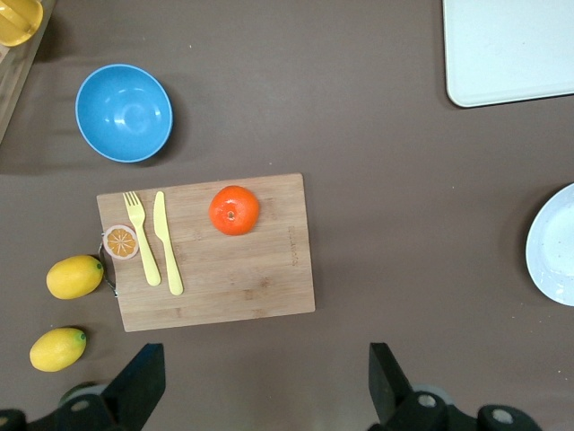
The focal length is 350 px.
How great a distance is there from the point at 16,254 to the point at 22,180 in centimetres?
12.5

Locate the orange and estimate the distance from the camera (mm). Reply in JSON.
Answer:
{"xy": [234, 210], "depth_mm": 505}

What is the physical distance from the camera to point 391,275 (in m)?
0.603

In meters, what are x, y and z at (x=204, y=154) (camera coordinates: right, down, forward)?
(-0.136, -0.103, 0.557)

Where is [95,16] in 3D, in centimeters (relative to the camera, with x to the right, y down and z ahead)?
(-29.1, -30.4, 51.6)

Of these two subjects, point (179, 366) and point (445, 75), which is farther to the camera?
point (179, 366)

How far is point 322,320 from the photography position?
24.11 inches

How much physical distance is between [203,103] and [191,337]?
1.298ft

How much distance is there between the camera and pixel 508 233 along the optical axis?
0.598m

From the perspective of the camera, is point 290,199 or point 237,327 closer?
point 290,199

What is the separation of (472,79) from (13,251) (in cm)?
80.0

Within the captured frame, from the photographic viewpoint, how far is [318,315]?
61.1 cm

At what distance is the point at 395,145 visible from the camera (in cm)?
56.5

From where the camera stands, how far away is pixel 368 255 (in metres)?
0.595

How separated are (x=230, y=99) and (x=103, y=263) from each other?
343mm

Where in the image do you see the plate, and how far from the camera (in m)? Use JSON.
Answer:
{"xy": [554, 247], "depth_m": 0.599}

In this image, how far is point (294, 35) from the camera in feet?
1.742

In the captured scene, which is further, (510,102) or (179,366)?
(179,366)

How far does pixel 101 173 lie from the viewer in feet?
1.824
